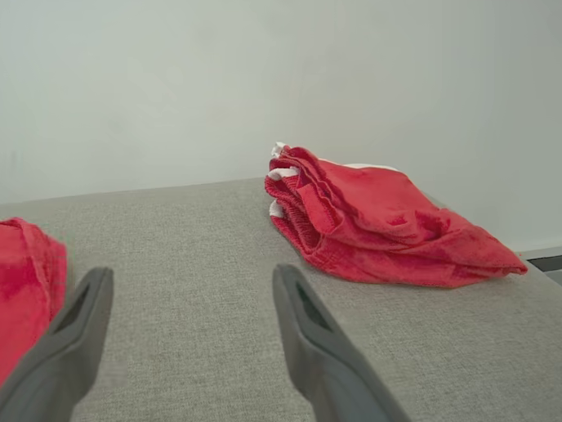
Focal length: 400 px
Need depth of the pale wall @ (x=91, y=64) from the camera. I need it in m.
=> 0.517 m.
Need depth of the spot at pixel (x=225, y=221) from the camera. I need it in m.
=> 0.353 m.
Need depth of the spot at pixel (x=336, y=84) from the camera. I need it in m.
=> 0.624 m.
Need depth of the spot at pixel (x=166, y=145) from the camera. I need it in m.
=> 0.583 m.
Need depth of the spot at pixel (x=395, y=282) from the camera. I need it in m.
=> 0.288 m.
